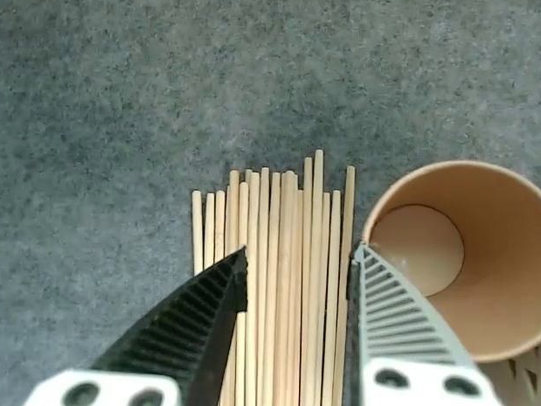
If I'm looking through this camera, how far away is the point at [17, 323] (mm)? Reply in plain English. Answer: It's 244 millimeters away.
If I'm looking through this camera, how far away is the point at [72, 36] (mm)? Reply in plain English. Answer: It's 256 millimeters away.
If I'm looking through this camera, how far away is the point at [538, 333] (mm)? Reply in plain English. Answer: It's 135 millimeters away.
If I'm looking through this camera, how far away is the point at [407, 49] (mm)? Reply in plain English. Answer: It's 240 millimeters away.
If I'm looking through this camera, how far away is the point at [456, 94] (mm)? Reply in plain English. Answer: It's 236 millimeters away.
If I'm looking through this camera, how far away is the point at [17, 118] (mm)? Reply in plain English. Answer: It's 254 millimeters away.
